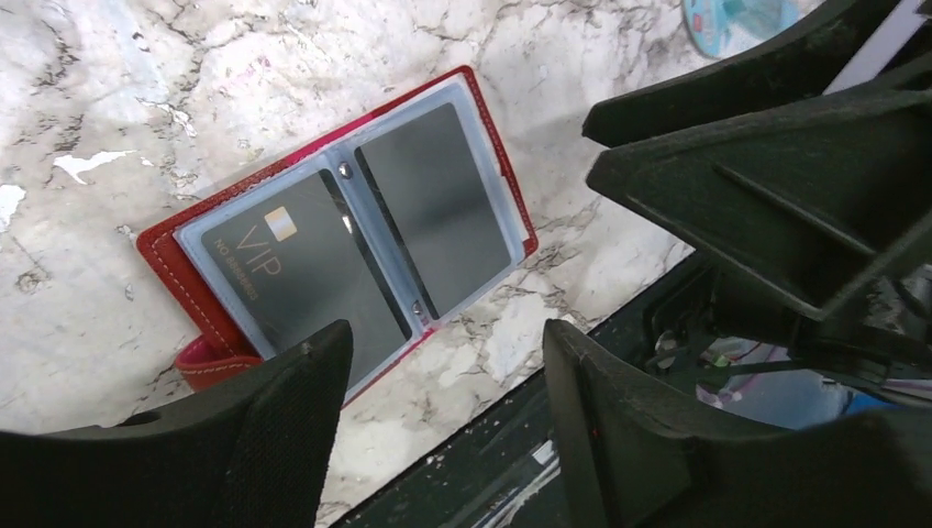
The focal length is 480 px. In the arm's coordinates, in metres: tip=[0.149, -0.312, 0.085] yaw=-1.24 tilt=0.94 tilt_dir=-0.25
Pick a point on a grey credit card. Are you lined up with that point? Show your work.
Grey credit card: pixel (289, 253)
Going straight down, the gripper lands at: (359, 298)
Error right in the image ≈ -0.029 m
Error up in the image ≈ 0.021 m
Image right, in the arm's axes = (cos(yaw), sin(yaw)) = (cos(-1.24), sin(-1.24)) = (0.325, -0.946)
Image up, in the arm's axes = (-sin(yaw), cos(yaw)) = (0.946, 0.325)
Move = error right * image right + error up * image up = -0.029 * (0.325, -0.946) + 0.021 * (0.946, 0.325) = (0.010, 0.034) m
New position = tip + move = (0.149, -0.312) + (0.010, 0.034) = (0.159, -0.278) m
Distance to move = sqrt(0.010^2 + 0.034^2) = 0.035 m
Lined up (within 0.02 m)? 0.035 >= 0.02, so no
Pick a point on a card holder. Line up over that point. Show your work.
Card holder: pixel (370, 233)
Going straight down, the gripper lands at: (359, 298)
Error right in the image ≈ 0.005 m
Error up in the image ≈ 0.027 m
Image right, in the arm's axes = (cos(yaw), sin(yaw)) = (cos(-1.24), sin(-1.24)) = (0.325, -0.946)
Image up, in the arm's axes = (-sin(yaw), cos(yaw)) = (0.946, 0.325)
Move = error right * image right + error up * image up = 0.005 * (0.325, -0.946) + 0.027 * (0.946, 0.325) = (0.027, 0.004) m
New position = tip + move = (0.149, -0.312) + (0.027, 0.004) = (0.176, -0.308) m
Distance to move = sqrt(0.027^2 + 0.004^2) = 0.027 m
Lined up before the move (within 0.02 m)? 0.027 >= 0.02, so no
